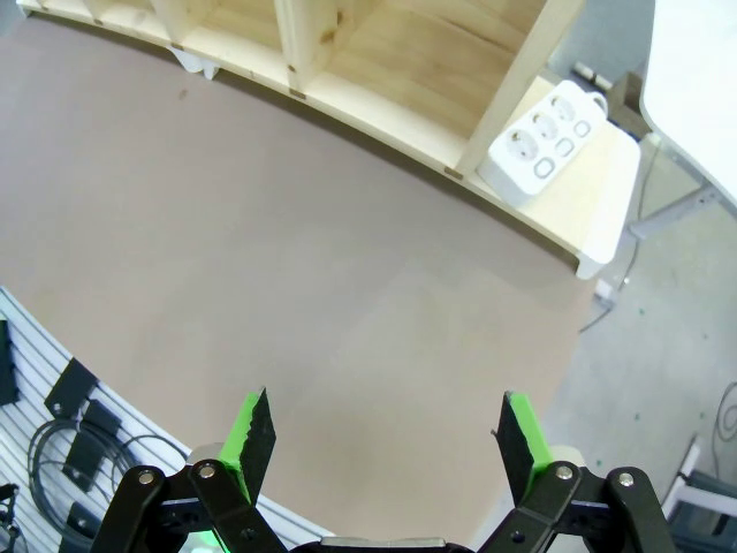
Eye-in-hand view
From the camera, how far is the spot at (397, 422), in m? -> It's 0.431 m away.
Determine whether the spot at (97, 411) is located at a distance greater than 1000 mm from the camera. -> No
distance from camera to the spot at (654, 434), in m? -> It's about 1.369 m away.
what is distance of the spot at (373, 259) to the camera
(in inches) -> I'd say 18.1 in.
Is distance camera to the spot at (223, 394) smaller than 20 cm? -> No
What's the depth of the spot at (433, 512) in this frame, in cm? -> That's 41.5 cm.
